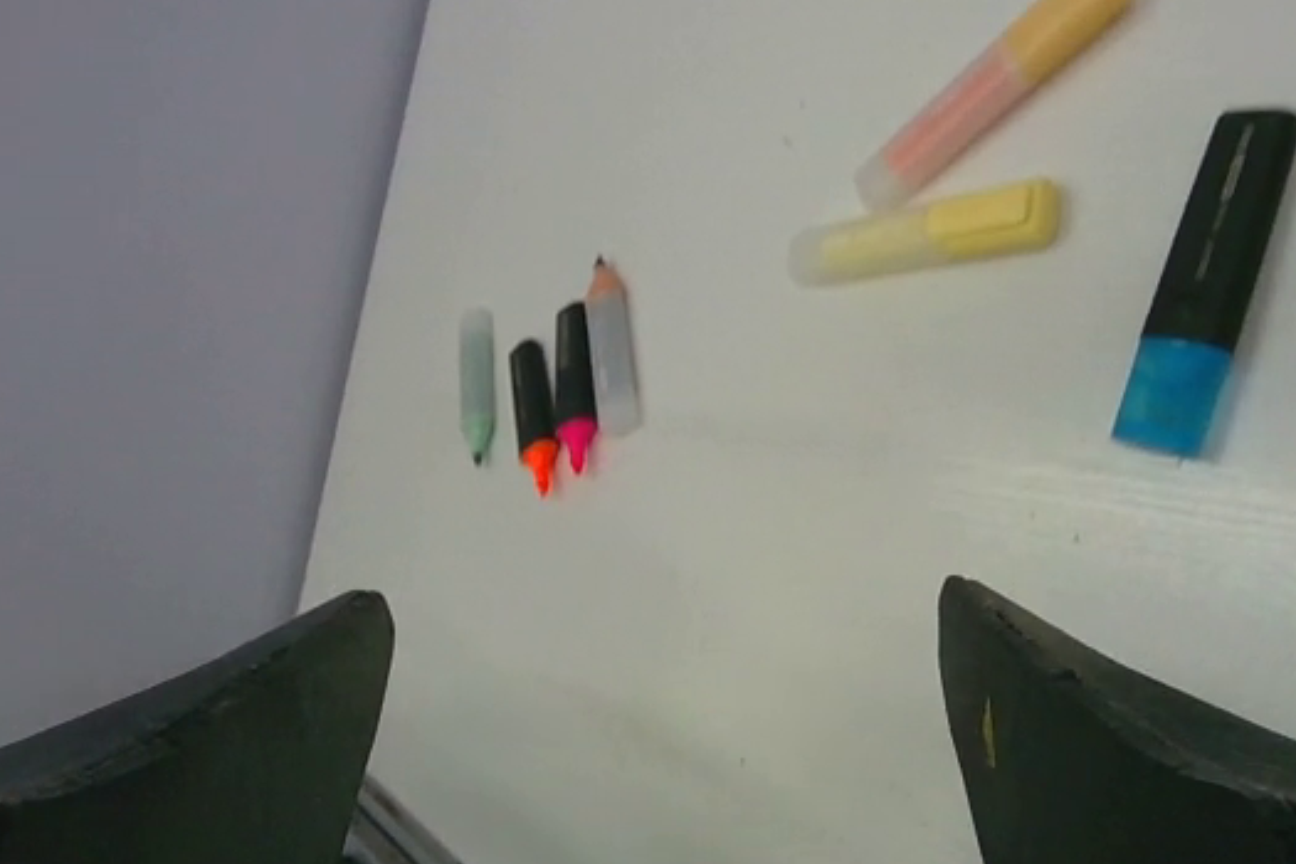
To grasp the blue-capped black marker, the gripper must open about 2.4 cm.
